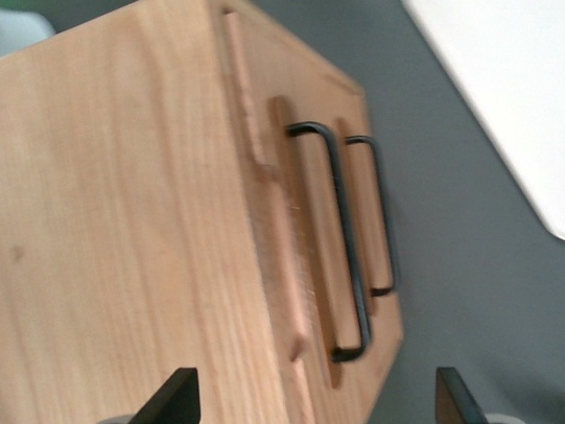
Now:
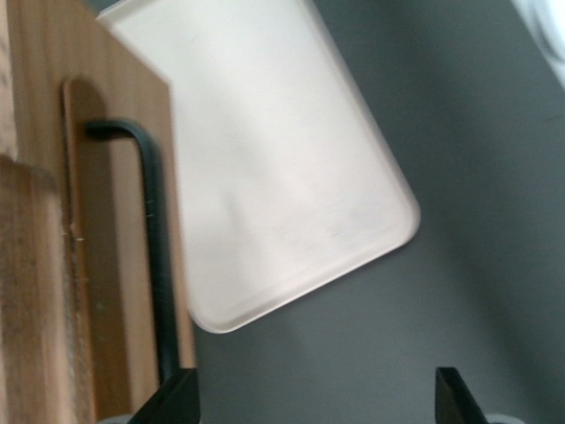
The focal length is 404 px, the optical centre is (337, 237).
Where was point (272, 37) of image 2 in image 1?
out of view
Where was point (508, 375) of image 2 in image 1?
out of view
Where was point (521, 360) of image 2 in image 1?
out of view
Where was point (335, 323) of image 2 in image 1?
out of view
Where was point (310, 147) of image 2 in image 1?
out of view
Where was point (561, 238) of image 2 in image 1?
out of view
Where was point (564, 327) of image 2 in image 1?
out of view
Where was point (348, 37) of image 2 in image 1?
out of view
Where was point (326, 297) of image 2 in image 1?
out of view
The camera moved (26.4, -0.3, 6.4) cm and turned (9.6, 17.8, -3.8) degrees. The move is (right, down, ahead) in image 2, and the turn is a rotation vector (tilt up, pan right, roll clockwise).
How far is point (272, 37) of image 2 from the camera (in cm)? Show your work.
In image 1: out of view, so can't triangulate
Depth by eye ≈ 46.3 cm
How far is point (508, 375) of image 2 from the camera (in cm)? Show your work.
In image 1: out of view, so can't triangulate
Depth by eye ≈ 44.2 cm
